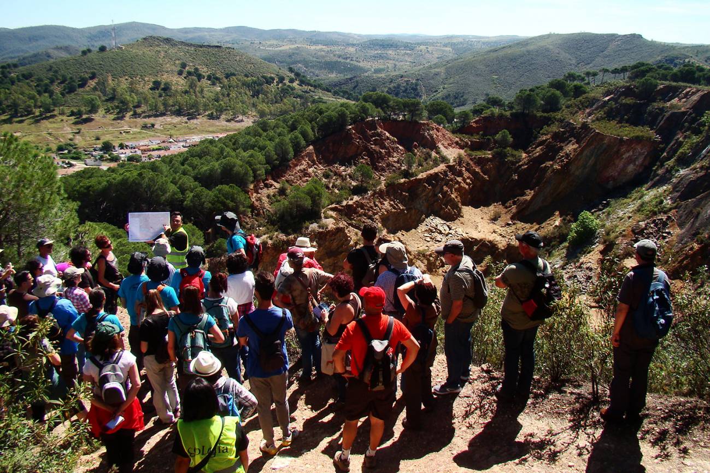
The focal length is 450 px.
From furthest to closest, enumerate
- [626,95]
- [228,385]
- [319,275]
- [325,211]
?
[626,95] → [325,211] → [319,275] → [228,385]

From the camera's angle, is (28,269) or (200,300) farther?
(28,269)

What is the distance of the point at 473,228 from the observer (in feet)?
110

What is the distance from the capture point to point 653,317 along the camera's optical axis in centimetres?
435

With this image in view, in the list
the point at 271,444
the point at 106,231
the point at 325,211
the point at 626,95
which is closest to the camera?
the point at 271,444

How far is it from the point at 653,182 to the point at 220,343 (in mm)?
32732

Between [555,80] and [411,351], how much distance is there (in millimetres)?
49635

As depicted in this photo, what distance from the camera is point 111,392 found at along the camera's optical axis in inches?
158

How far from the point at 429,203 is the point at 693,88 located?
2132 cm

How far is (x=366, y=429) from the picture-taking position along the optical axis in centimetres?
524

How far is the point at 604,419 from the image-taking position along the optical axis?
191 inches

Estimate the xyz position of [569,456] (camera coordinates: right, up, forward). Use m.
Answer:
(2.16, -2.22, 4.49)

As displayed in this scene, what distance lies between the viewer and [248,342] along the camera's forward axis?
4.56m

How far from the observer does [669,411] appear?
482cm

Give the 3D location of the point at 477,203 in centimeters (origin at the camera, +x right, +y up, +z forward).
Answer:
(1010, 272, 3666)

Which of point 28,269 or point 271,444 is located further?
point 28,269

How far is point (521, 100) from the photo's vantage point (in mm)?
40438

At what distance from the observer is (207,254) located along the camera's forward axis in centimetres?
2358

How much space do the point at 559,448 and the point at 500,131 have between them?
37.3 meters

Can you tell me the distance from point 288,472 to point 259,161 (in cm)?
2733

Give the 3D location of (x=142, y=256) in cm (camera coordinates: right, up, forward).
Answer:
(-275, -26, 578)

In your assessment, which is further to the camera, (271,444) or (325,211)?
(325,211)

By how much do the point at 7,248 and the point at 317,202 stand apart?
60.7ft
